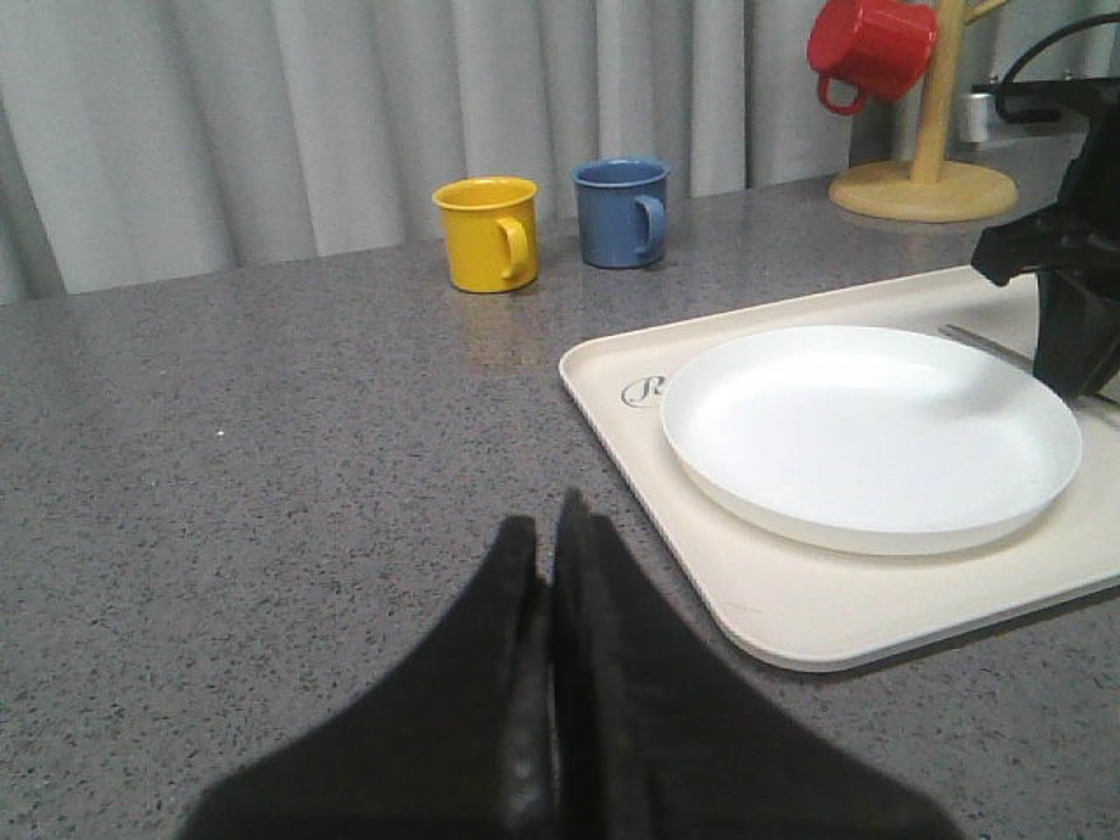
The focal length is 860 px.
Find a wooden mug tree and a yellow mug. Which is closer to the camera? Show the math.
Wooden mug tree: at (935, 188), depth ≈ 73.8 cm
Yellow mug: at (487, 210), depth ≈ 59.9 cm
Depths: 59.9 < 73.8
Closer to the camera: yellow mug
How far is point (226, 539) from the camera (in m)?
0.391
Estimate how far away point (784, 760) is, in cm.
6.4
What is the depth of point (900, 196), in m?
0.727
